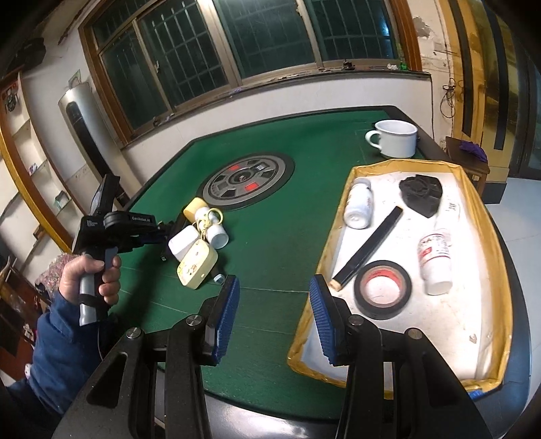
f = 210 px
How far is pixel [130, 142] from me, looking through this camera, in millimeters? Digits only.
1557
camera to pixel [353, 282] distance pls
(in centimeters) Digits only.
19.7
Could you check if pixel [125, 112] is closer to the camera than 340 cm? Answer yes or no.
yes
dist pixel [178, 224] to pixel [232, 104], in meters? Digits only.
1.296
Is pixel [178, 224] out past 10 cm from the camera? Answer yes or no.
yes
